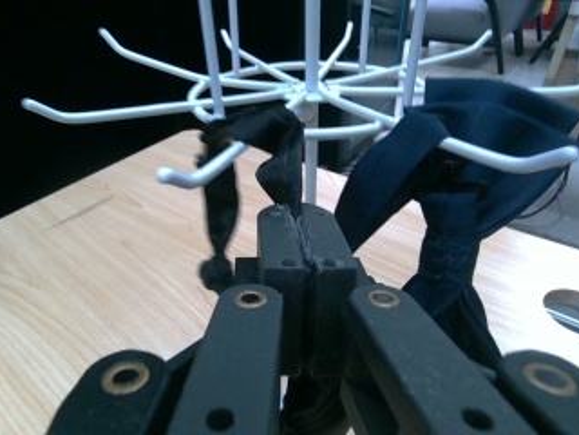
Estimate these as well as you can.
What is the depth value of pixel column 321, row 196? [millimetres] 466
Can you tell me whether pixel column 8, row 280 or pixel column 402, row 327 is closer to the camera? pixel column 402, row 327
Let me know the depth of pixel column 330, row 278. [millimetres] 81
Assess if pixel column 82, row 89 is at a larger distance from the camera than pixel column 330, row 33. No
What's the range from the camera to pixel column 256, row 24? [millimetres] 1198
